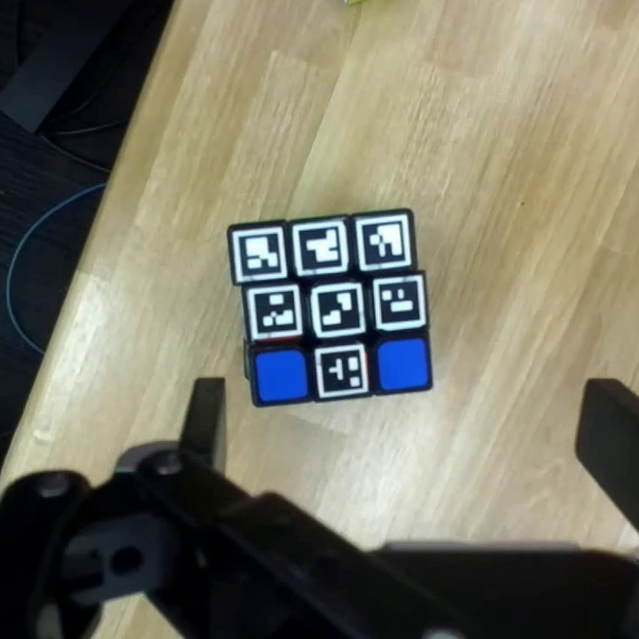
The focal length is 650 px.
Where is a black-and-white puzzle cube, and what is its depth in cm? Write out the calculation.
Location: (273, 303)
Endpoints: (244, 314), (301, 309)
Size in pixels = √((301 - 244)² + (314 - 309)²) = 57 px
True size ≈ 1.7 cm
Distance from the camera = focal length · true size / size in pixels = 650 · 1.7 / 57 = 19.4 cm
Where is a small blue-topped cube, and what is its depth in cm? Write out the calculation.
Location: (278, 365)
Endpoints: (248, 377), (309, 371)
Size in pixels = √((309 - 248)² + (377 - 371)²) = 61 px
True size ≈ 1.8 cm
Distance from the camera = focal length · true size / size in pixels = 650 · 1.8 / 61 = 19.2 cm
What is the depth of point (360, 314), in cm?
19.3
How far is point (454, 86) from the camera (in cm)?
24.0
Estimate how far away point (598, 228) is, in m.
0.245
